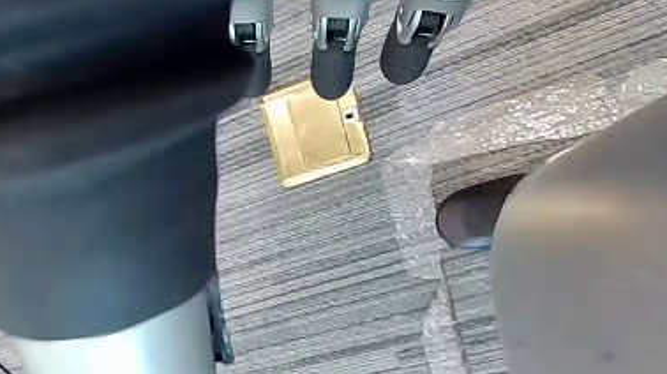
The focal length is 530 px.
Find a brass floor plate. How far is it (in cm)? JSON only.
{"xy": [318, 136], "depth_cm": 62.9}
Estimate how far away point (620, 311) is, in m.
0.098
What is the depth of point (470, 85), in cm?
56.7
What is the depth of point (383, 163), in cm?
61.1
